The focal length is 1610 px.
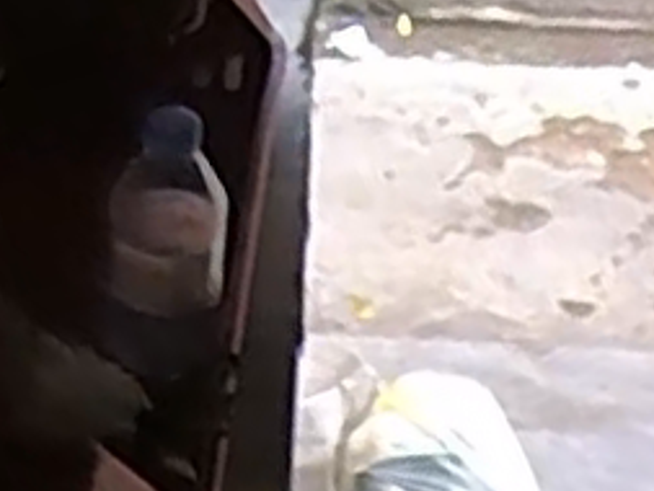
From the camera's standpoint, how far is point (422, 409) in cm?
198.3

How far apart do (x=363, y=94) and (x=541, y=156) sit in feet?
1.115

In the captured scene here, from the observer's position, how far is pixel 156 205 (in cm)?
79.1

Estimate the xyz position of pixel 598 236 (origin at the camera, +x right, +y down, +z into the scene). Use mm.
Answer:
(412, -14, 2511)

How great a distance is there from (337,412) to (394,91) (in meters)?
1.231

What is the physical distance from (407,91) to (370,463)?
1.189 meters

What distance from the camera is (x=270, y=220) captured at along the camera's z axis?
0.902 metres

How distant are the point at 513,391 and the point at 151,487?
4.997 feet

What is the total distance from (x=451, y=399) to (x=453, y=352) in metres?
0.174

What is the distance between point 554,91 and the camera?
2.936 meters

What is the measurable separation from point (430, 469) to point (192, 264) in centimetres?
109.6

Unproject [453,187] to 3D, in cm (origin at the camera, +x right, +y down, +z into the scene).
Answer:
(20.1, -9.4, 260.5)

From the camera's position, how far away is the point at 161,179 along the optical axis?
787 millimetres

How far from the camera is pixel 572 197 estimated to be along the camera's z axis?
8.595ft

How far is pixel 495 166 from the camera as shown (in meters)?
2.677

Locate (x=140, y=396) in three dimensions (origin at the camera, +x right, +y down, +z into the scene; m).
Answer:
(-0.086, 0.070, 0.739)

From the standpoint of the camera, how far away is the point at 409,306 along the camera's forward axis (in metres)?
2.416

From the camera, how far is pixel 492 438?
2044 millimetres

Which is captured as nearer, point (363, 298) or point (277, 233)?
point (277, 233)
